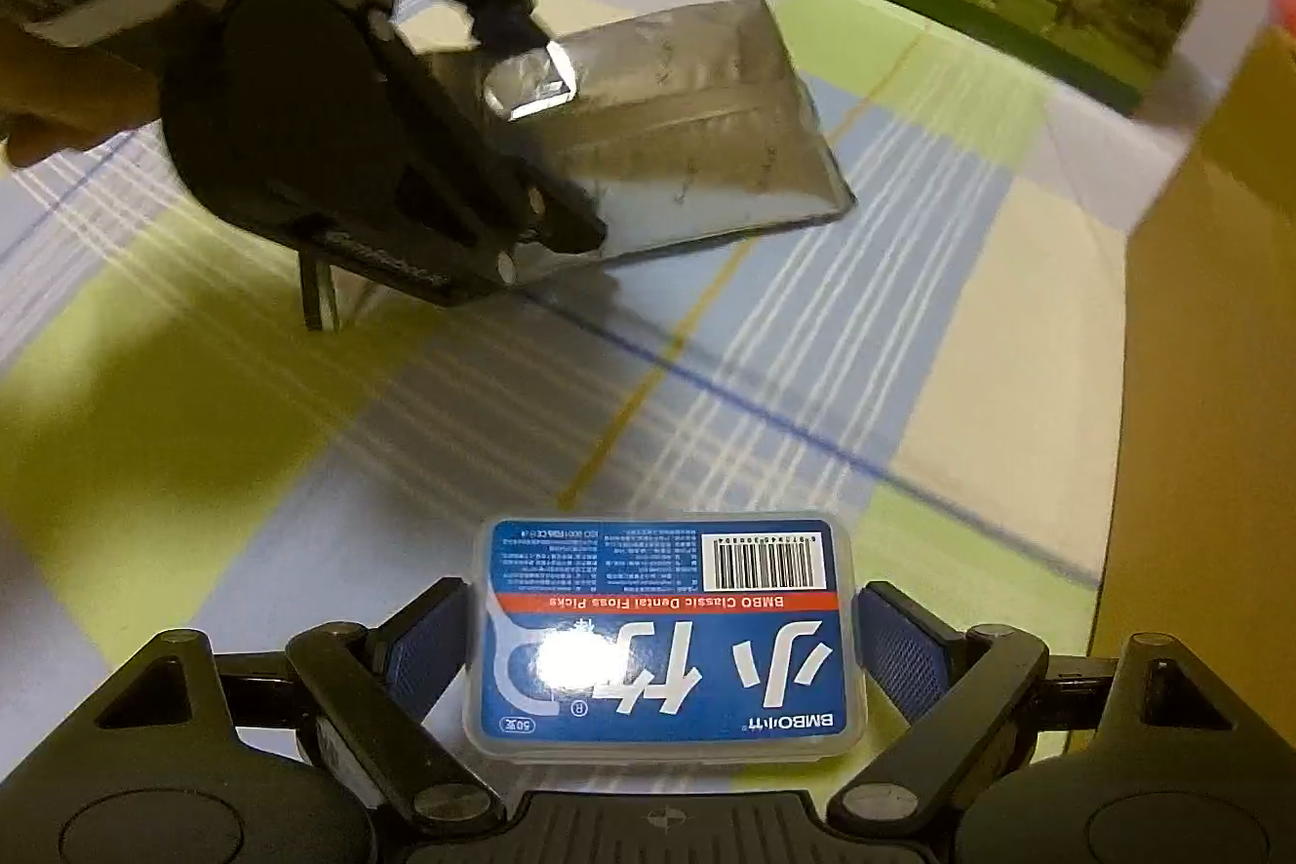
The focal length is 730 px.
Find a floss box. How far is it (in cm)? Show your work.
Position in the image: (667, 641)
Edges: (471, 643), (854, 636)
Span in the image = √((854 − 471)² + (643 − 636)²) = 383 px
Actual span ≈ 7.1 cm
Depth = focal length × actual span / span in the image = 730 × 7.1 / 383 = 13.5 cm
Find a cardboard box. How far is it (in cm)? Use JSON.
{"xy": [1272, 425], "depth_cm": 12.9}
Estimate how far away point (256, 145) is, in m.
0.096
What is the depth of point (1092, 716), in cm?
8.3
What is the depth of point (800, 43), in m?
0.321
